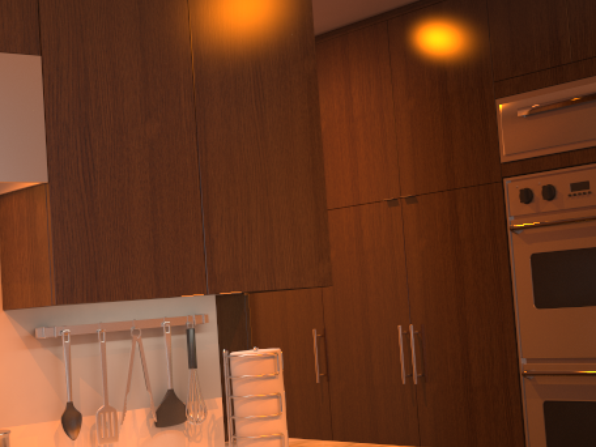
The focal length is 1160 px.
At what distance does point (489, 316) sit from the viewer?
4.65 metres

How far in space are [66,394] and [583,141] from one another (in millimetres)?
2124

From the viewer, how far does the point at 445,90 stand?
4.82 m

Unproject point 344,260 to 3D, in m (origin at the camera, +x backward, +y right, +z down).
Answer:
(-5.36, 0.22, 0.17)

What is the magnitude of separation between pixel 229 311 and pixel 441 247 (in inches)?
55.5

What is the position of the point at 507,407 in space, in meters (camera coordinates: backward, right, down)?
(-4.58, 0.84, 0.73)

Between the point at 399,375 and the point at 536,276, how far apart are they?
36.3 inches

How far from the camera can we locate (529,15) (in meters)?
4.45

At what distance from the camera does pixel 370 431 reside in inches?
206

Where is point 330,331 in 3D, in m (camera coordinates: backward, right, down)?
(-5.45, 0.15, 0.51)

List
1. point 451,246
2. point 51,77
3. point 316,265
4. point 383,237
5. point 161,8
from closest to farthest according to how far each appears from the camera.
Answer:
1. point 51,77
2. point 161,8
3. point 316,265
4. point 451,246
5. point 383,237

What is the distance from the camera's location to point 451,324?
15.8ft

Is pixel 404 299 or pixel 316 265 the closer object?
pixel 316 265

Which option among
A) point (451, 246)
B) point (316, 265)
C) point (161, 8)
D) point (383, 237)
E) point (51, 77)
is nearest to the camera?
point (51, 77)

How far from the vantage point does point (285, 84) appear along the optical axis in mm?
3403

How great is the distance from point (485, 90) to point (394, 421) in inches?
60.0

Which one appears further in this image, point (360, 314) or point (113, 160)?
point (360, 314)

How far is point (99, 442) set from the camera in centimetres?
322

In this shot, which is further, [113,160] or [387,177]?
[387,177]

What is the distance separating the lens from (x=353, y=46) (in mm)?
5284

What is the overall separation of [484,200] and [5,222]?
7.13 feet

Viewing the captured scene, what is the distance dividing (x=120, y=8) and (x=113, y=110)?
0.28 meters

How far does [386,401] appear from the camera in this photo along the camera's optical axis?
5151 mm
